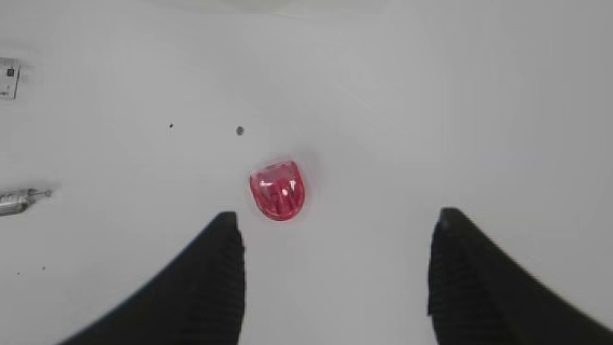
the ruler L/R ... left
